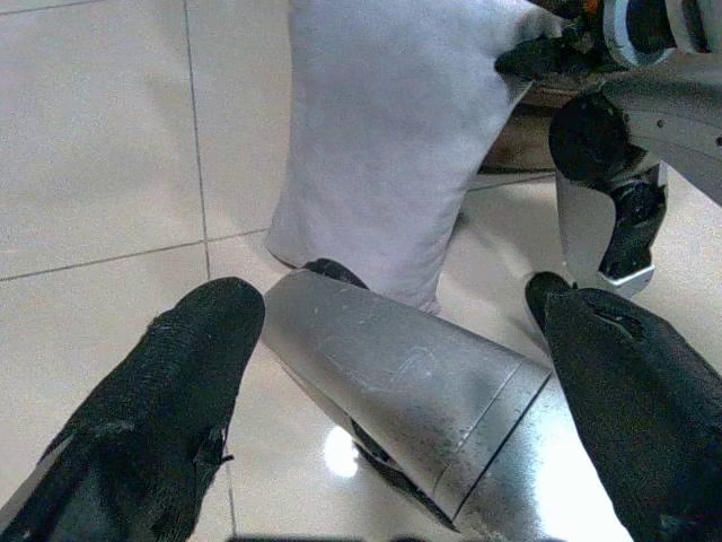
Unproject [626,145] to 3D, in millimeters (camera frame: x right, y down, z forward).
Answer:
(217, -109, 381)

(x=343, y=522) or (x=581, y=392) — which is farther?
(x=343, y=522)

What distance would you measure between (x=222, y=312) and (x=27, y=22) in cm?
107.0

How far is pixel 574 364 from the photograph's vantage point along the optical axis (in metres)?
0.092

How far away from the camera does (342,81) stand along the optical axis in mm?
441

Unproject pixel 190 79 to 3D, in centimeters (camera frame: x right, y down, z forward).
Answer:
(-31.4, -34.2, 79.0)

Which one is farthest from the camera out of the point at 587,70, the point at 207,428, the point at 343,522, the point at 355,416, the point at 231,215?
the point at 231,215

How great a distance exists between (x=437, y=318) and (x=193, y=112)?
708 millimetres

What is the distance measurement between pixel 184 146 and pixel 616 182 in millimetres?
636

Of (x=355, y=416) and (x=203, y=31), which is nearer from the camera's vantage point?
(x=355, y=416)

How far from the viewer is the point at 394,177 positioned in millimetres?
486

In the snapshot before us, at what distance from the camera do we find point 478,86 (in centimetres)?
40.6

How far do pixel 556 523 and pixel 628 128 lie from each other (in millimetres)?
340

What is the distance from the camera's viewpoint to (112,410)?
6.0 cm

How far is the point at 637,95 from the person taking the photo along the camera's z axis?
35.8 cm

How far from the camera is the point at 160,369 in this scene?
0.218 feet

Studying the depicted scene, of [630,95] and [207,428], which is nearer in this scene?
[207,428]

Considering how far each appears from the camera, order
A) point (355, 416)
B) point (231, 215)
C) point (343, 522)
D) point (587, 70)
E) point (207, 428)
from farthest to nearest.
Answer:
point (231, 215) → point (343, 522) → point (587, 70) → point (355, 416) → point (207, 428)

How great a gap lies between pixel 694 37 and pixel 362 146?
0.287m

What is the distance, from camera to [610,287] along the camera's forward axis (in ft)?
1.616

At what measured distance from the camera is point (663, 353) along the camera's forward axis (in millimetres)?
72

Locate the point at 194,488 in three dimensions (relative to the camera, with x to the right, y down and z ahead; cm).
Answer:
(-2.7, 3.4, 7.1)

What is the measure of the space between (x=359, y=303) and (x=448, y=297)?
447 mm
